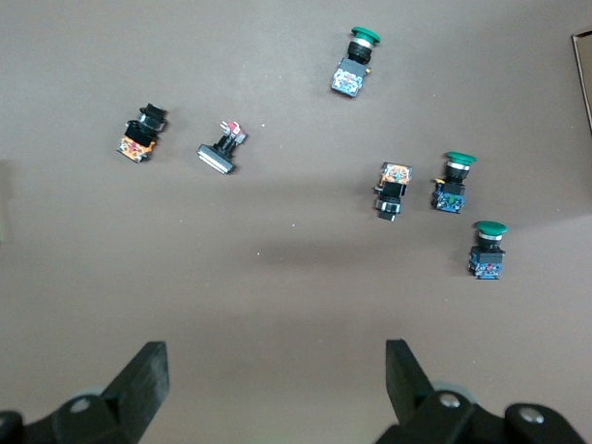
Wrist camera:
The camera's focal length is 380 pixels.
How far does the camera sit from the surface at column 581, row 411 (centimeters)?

60.6 cm, roughly.

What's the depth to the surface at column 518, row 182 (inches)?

It's roughly 20.4 in from the lens.

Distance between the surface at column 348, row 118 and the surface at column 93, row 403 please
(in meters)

That's roughly 0.457 m.

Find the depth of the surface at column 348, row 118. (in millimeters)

504 mm or so.

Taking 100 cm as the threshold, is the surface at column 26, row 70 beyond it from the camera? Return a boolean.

False

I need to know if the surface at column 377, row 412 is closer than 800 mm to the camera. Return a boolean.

True

